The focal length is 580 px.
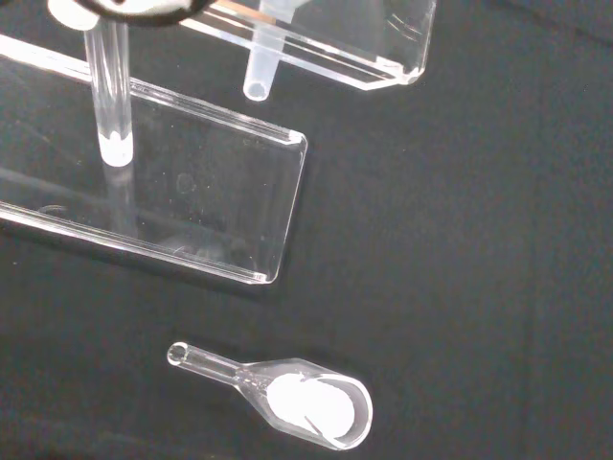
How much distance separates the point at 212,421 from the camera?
0.294 metres

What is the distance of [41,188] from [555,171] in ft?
1.059

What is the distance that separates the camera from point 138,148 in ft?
1.075

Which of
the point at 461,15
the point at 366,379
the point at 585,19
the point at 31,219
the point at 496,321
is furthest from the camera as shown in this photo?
the point at 585,19

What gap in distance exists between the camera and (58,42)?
1.099 feet

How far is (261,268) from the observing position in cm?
32.5

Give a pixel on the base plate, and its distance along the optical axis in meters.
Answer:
[201, 211], 0.326 meters

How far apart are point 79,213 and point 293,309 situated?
0.124 metres

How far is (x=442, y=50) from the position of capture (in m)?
0.412

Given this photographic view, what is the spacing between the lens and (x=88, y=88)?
331mm

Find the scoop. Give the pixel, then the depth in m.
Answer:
(307, 402), 0.302 m

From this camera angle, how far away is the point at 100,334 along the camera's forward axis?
29.3cm

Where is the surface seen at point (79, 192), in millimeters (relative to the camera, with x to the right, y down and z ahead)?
(-122, -21, 312)

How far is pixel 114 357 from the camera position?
29.1 cm

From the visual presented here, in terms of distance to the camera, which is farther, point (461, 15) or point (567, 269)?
point (461, 15)

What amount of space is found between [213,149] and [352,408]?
0.540 ft

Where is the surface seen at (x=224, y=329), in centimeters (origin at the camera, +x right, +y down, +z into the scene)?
(-4.5, 5.2, 31.0)

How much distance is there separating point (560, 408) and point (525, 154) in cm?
16.6

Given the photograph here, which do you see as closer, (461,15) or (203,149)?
(203,149)
